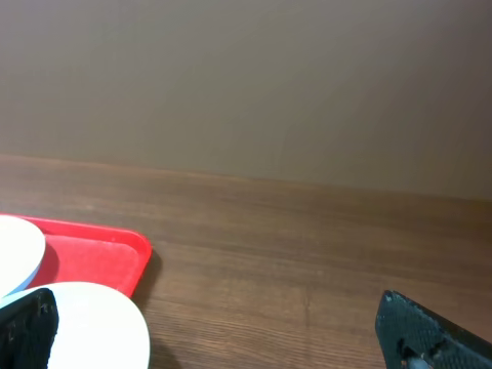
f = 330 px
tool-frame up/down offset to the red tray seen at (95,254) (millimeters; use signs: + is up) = -171
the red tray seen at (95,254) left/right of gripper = left
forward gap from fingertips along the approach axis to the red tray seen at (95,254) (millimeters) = 252
